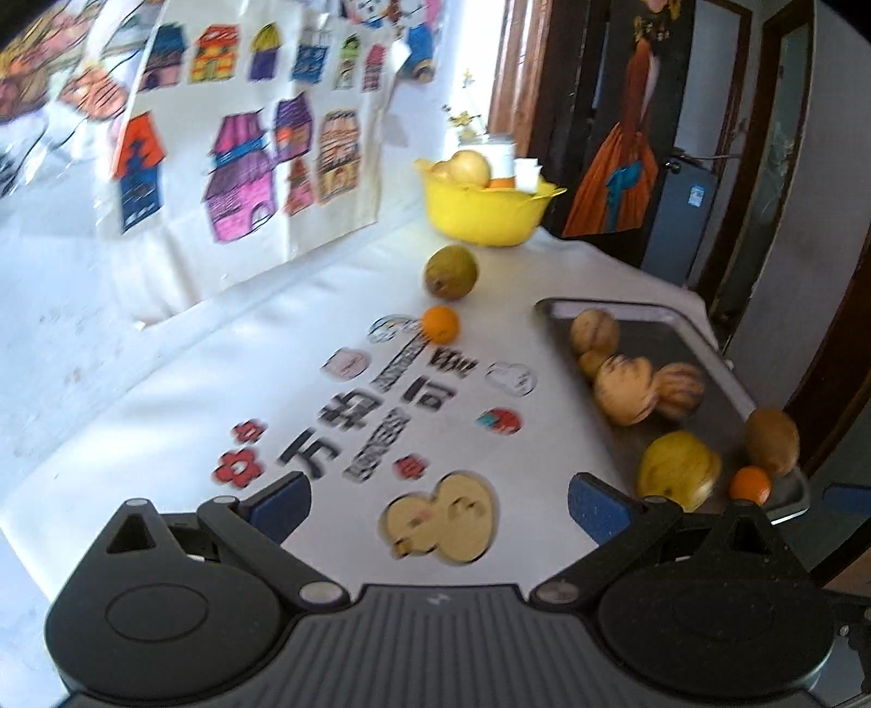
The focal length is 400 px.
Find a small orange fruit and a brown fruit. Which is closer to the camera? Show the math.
Small orange fruit: pixel (440, 323), depth: about 33.2 cm
Brown fruit: pixel (772, 433), depth: about 23.3 cm
Comparison: 23.3 < 33.2
Closer: brown fruit
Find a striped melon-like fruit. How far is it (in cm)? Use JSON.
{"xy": [679, 382], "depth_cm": 27.8}
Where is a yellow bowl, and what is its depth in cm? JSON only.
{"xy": [488, 217], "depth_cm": 49.8}
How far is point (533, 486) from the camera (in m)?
0.240
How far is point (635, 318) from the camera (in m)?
0.427
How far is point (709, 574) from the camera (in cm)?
5.4
